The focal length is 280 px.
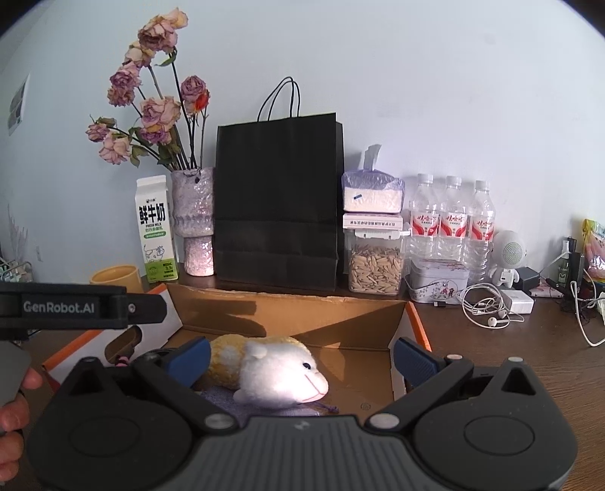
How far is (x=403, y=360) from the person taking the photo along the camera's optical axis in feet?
0.38

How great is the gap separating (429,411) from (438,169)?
56.6 cm

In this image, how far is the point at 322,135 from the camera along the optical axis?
0.45 metres

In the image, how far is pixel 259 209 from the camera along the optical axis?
0.53 metres

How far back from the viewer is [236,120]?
57.2cm

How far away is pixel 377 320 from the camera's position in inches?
12.66

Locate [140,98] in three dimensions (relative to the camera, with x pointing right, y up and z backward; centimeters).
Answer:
(-47.8, 51.5, -60.4)

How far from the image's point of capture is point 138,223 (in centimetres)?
52.2

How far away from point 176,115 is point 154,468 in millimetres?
576

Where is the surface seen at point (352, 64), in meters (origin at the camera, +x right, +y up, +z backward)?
(0.105, 0.444, -0.470)

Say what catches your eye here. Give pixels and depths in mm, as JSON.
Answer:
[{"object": "open cardboard box", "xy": [287, 314], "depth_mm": 342}]

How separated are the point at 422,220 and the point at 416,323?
1.027 ft

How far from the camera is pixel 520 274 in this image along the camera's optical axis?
0.48 m

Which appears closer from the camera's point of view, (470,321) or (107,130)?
(470,321)

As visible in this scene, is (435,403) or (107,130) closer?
(435,403)

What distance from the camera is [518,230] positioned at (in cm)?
48.8

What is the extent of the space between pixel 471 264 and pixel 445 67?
43.1 centimetres

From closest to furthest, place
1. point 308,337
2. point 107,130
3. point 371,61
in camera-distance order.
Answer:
1. point 308,337
2. point 371,61
3. point 107,130
